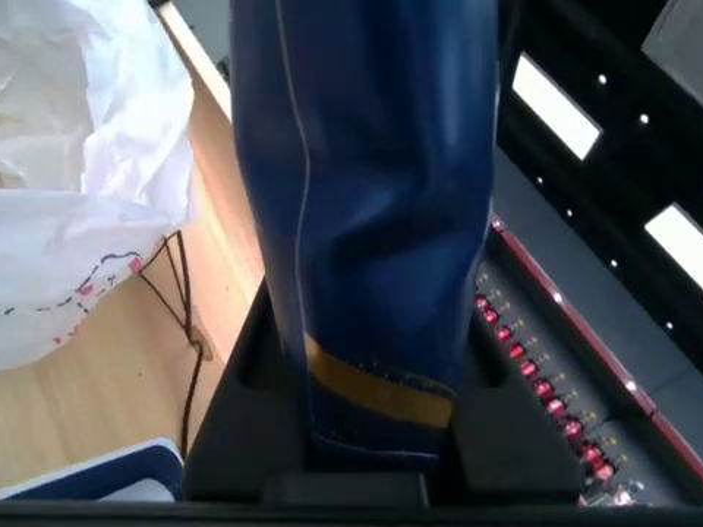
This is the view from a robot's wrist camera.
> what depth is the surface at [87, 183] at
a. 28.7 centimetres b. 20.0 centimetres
a
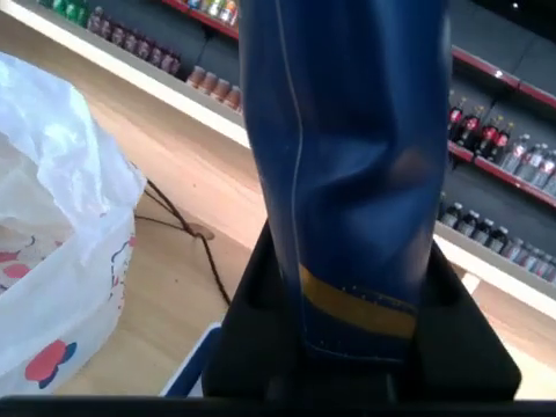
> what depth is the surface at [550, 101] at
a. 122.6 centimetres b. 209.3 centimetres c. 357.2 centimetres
b
